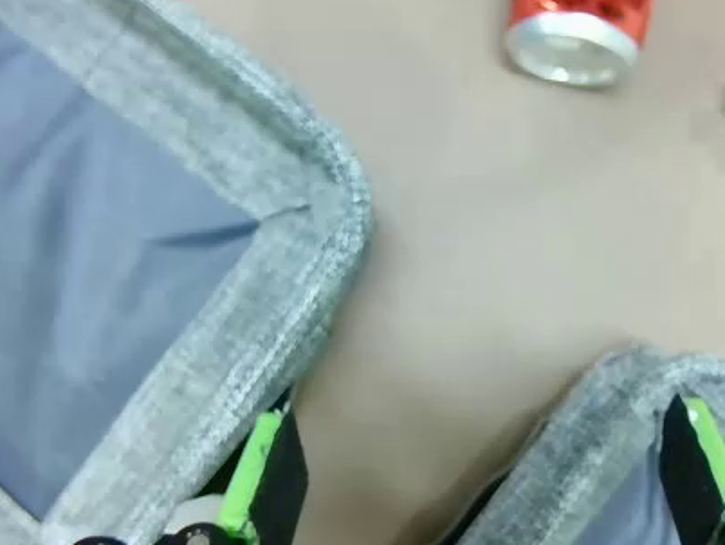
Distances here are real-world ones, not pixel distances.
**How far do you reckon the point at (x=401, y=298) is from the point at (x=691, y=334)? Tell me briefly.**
Roughly 4.8 inches in a straight line.

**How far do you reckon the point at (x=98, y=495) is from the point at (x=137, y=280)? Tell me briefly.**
Roughly 3.3 inches in a straight line.

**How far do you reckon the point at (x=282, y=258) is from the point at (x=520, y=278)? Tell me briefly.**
Roughly 3.6 inches in a straight line.

